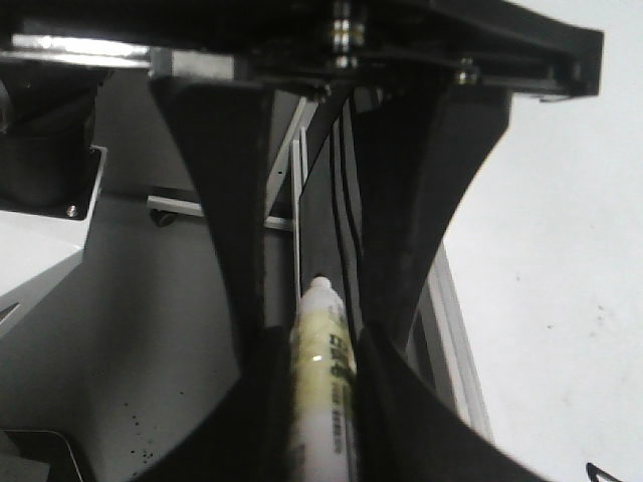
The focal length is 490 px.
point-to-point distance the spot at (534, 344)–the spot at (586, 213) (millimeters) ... 107
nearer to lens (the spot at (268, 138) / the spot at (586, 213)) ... spot at (268, 138)
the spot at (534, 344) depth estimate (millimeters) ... 325
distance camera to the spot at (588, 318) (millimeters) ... 321
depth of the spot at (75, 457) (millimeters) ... 986
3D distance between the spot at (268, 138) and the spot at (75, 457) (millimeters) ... 1112
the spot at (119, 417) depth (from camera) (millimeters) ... 1058
